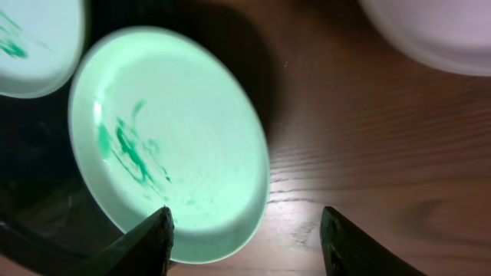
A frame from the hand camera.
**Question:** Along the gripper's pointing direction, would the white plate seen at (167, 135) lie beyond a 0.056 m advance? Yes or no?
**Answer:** yes

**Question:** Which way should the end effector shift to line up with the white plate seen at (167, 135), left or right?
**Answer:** left

